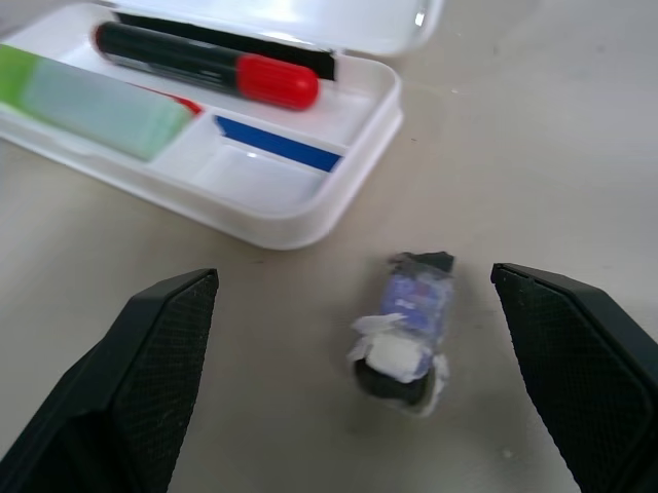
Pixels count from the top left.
I'd like to know the width of the red marker. Don't use digits.
Two centimetres

What is the direct line distance between the red marker @ <257, 77> and the green highlighter @ <136, 120>? Don't use digits.
Five centimetres

